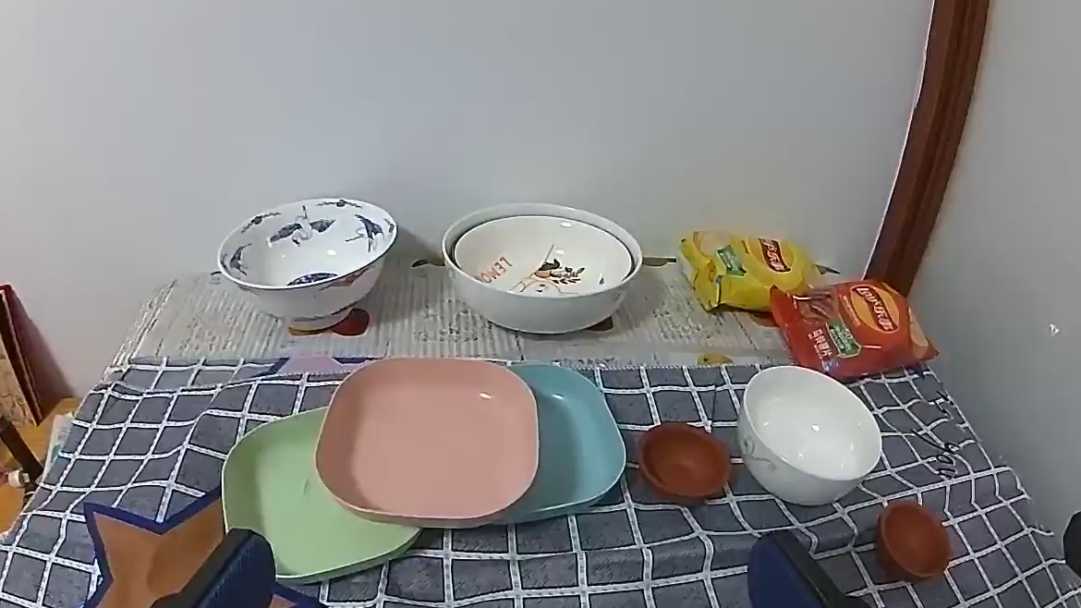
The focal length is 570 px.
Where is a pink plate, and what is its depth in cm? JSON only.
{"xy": [421, 441], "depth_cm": 39.0}
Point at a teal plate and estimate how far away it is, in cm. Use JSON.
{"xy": [580, 449], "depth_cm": 42.8}
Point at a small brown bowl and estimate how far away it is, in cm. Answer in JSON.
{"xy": [688, 466], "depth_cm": 41.5}
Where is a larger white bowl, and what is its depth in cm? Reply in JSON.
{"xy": [807, 437], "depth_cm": 42.5}
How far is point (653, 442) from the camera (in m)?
0.411
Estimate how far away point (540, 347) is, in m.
0.524
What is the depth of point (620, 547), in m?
0.359
